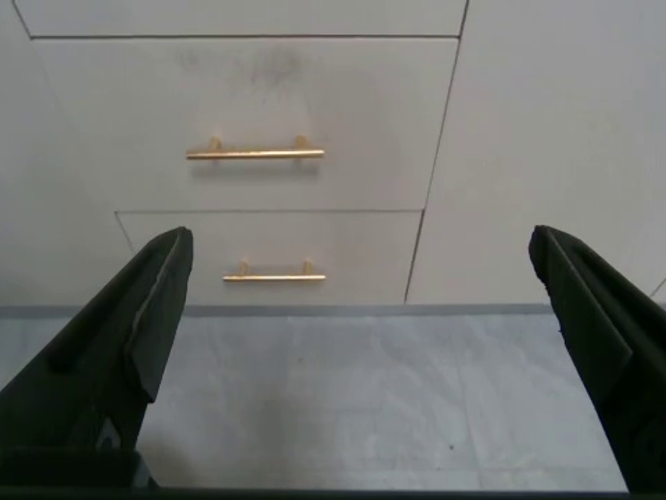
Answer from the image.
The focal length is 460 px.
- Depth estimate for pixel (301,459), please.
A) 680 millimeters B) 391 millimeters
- A)
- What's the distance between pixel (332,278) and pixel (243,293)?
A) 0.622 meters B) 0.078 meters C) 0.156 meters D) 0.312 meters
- C)
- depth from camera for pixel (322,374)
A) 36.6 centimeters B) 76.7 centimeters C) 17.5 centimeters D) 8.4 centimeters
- B)
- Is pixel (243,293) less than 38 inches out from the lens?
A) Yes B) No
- A)
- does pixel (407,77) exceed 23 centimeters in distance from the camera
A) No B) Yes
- B)
